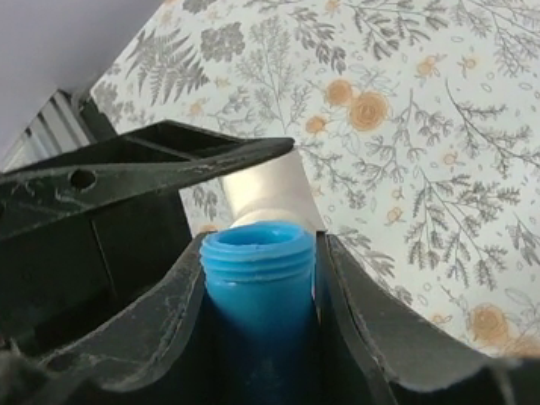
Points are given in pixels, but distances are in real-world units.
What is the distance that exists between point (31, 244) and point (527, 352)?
36.3cm

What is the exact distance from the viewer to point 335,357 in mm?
99

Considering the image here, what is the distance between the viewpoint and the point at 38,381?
0.134ft

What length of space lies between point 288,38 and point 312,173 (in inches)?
6.39

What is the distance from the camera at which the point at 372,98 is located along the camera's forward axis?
0.563 meters

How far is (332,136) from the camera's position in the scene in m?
0.577

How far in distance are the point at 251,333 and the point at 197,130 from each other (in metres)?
0.170

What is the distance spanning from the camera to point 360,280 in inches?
4.36

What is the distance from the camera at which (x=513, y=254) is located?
46.0 cm

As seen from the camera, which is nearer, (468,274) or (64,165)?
(64,165)

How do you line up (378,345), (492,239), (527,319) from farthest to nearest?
(492,239)
(527,319)
(378,345)

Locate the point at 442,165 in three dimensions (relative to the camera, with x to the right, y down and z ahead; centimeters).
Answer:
(14.9, -3.2, 50.9)

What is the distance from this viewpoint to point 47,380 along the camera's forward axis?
0.138 ft

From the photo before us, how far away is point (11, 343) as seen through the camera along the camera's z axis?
232 mm

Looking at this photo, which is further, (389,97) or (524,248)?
(389,97)

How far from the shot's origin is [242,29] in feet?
2.227

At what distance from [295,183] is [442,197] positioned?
30.6 cm

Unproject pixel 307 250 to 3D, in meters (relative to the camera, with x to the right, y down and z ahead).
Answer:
(0.007, 0.009, 0.110)

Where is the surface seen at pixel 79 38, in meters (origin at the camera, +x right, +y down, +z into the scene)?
(-0.261, -0.225, 0.805)

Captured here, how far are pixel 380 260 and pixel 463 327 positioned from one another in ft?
0.294

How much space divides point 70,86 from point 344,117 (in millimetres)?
461

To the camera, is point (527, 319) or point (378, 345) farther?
point (527, 319)

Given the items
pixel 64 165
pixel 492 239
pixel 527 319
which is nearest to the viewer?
pixel 64 165
